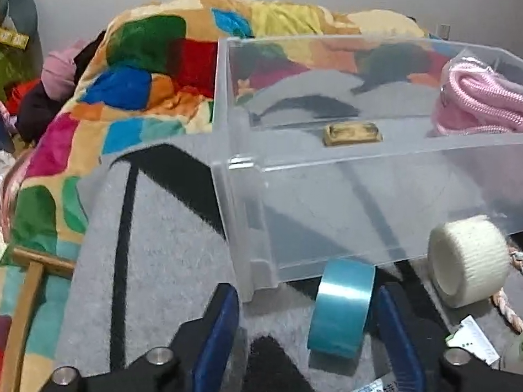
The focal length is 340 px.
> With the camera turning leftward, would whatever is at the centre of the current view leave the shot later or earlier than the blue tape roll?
Later.
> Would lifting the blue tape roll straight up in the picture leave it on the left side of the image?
No.
